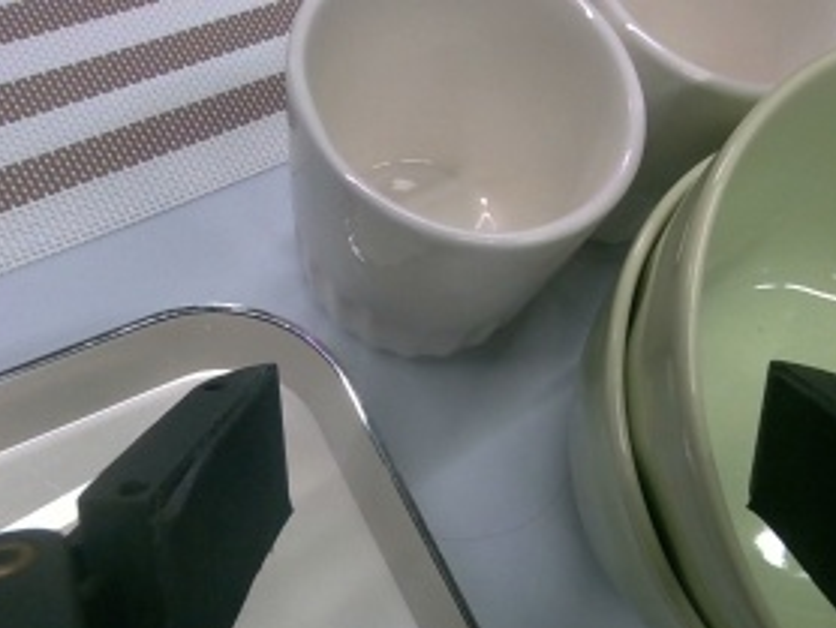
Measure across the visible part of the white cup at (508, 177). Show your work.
Actual size ≈ 5.9 cm
Opposite edges: (293, 177), (633, 177)
Size in pixels = 633 − 293 = 340 px
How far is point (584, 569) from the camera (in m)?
0.158
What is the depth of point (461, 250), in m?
0.105
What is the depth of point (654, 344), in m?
0.094
